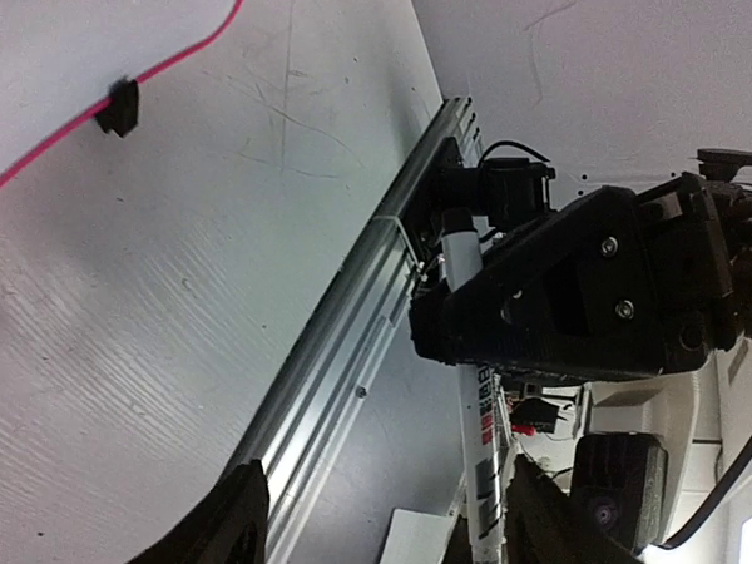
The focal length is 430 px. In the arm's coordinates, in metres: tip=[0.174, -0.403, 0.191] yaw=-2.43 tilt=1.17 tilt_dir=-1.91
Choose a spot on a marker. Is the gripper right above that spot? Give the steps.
Marker: pixel (483, 475)
Going straight down, the gripper lands at: (73, 372)
Gap right in the image ≈ 0.022 m
Gap up in the image ≈ -0.005 m
Image right, in the arm's axes = (cos(yaw), sin(yaw)) = (cos(-2.43), sin(-2.43)) = (-0.757, -0.653)
Image up, in the arm's axes = (-sin(yaw), cos(yaw)) = (0.653, -0.757)
Move = gap right × image right + gap up × image up = 0.022 × (-0.757, -0.653) + (-0.005) × (0.653, -0.757) = (-0.020, -0.011) m
Goal = tip + move = (0.174, -0.403) + (-0.020, -0.011) = (0.154, -0.414) m
Length of the move = √((-0.020)² + (-0.011)²) = 0.023 m
Lined up (within 0.02 m)? 0.023 ≥ 0.02, so no
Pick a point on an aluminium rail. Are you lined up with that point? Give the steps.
Aluminium rail: pixel (365, 287)
Going straight down, the gripper lands at: (73, 372)
Gap right in the image ≈ 0.272 m
Gap up in the image ≈ 0.041 m
Image right, in the arm's axes = (cos(yaw), sin(yaw)) = (cos(-2.43), sin(-2.43)) = (-0.757, -0.653)
Image up, in the arm's axes = (-sin(yaw), cos(yaw)) = (0.653, -0.757)
Move = gap right × image right + gap up × image up = 0.272 × (-0.757, -0.653) + 0.041 × (0.653, -0.757) = (-0.179, -0.209) m
Goal = tip + move = (0.174, -0.403) + (-0.179, -0.209) = (-0.005, -0.612) m
Length of the move = √((-0.179)² + (-0.209)²) = 0.275 m
Lined up (within 0.02 m)? 0.275 ≥ 0.02, so no
